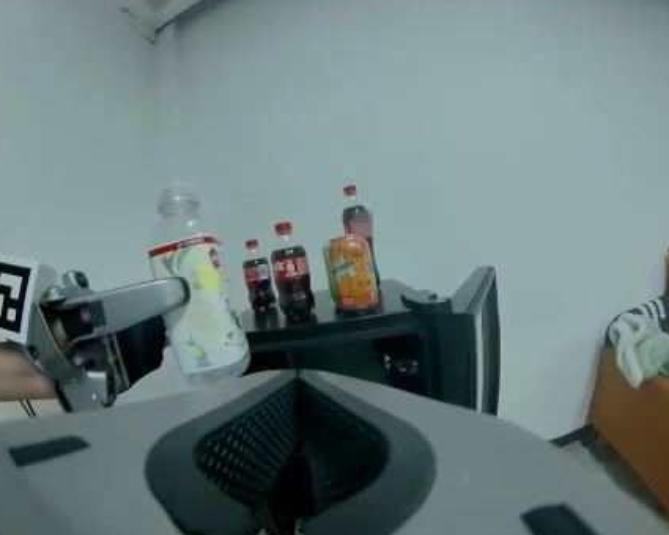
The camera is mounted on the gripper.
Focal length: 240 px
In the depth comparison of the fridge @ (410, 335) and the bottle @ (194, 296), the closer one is the bottle.
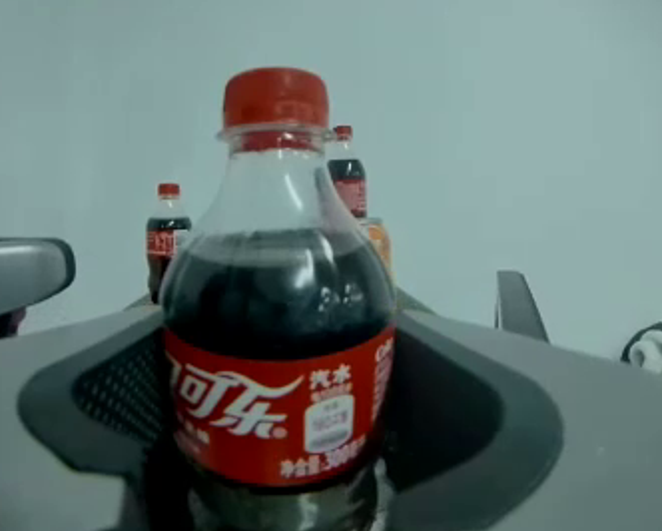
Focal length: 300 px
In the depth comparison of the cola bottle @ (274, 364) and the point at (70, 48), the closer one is the cola bottle @ (274, 364).
